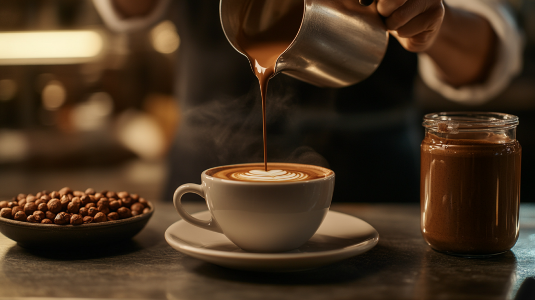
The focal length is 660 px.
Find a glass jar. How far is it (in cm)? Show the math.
Location: (470, 182)
Endpoints: (468, 112), (470, 256)
Size in pixels = sqrt((470 - 468)**2 + (256 - 112)**2) = 144 px
Physical size ~ 10.5 cm
Depth = focal length * physical size / size in pixels = 660 * 10.5 / 144 = 48.1 cm
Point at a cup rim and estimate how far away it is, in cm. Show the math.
Location: (265, 183)
Endpoints: (200, 176), (334, 175)
Size in pixels = sqrt((334 - 200)**2 + (176 - 175)**2) = 134 px
Physical size ~ 9.9 cm
Depth = focal length * physical size / size in pixels = 660 * 9.9 / 134 = 48.8 cm
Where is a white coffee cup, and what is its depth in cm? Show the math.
Location: (262, 208)
Endpoints: (175, 207), (327, 210)
Size in pixels = sqrt((327 - 175)**2 + (210 - 207)**2) = 152 px
Physical size ~ 10.9 cm
Depth = focal length * physical size / size in pixels = 660 * 10.9 / 152 = 47.3 cm
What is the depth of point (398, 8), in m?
0.51
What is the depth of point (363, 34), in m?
0.52
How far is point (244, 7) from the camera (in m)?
0.55
